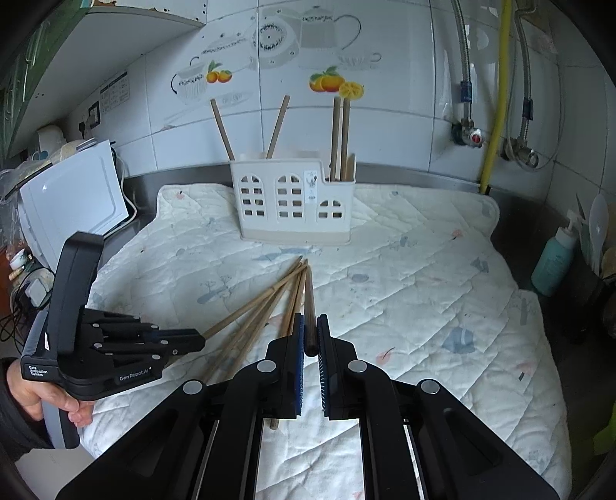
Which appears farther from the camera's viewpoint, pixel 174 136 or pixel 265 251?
pixel 174 136

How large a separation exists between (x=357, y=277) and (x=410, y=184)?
8.49 inches

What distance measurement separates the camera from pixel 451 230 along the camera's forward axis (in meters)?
0.396

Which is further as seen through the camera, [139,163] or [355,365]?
[139,163]

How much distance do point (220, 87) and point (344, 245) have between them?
0.409m

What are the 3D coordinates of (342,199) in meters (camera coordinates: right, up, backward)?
(0.052, 0.093, -0.341)

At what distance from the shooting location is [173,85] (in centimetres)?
36.9

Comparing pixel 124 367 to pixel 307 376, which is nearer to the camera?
pixel 124 367

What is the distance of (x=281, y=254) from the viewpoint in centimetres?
36.5

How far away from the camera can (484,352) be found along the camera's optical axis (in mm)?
195

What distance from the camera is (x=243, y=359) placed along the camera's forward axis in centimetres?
21.5

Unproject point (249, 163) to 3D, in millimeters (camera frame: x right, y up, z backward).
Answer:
(-84, 144, -320)

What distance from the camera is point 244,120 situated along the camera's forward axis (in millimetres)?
407

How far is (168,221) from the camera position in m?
0.488

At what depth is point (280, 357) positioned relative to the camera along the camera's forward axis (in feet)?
0.285

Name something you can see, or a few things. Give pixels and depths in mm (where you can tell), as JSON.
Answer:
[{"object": "white appliance", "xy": [73, 200]}, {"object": "cream utensil holder", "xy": [295, 204], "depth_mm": 350}, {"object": "quilted mat", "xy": [424, 292], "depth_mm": 284}, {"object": "teal soap bottle", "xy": [553, 262]}]

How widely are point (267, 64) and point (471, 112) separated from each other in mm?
377

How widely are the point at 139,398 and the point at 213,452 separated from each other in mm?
210
